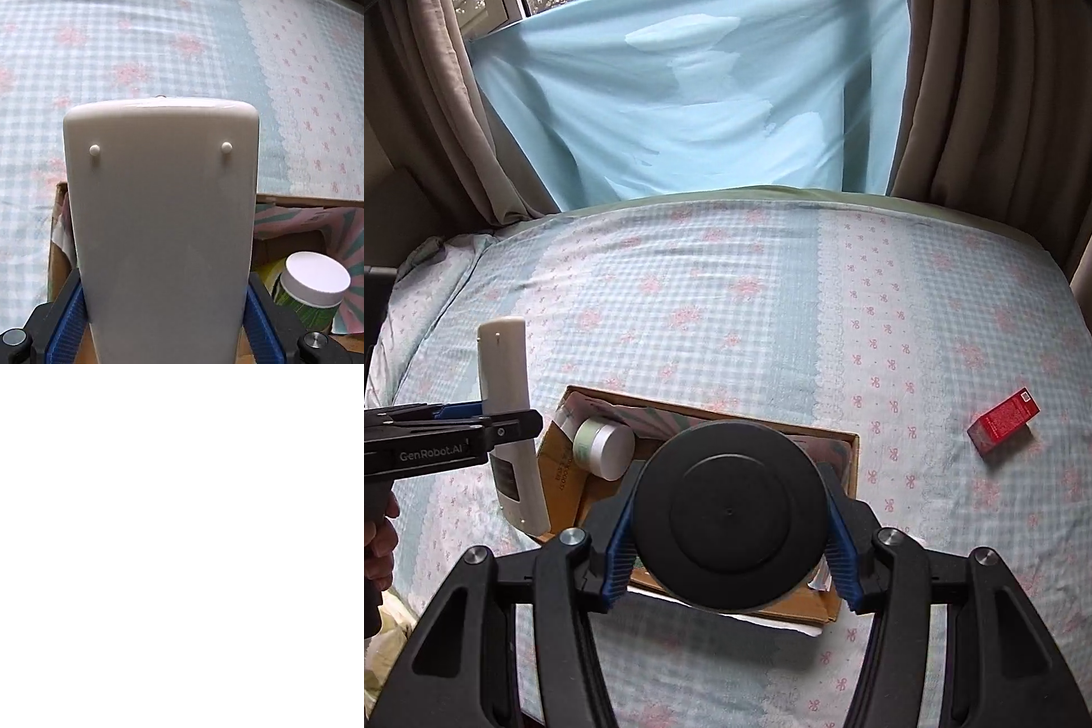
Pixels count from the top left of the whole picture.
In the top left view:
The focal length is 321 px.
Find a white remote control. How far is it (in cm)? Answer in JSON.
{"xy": [160, 242], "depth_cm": 10.0}
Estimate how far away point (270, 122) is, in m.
0.42
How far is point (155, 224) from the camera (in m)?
0.10
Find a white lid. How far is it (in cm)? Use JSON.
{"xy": [314, 280], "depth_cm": 27.5}
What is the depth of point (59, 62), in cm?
38.2
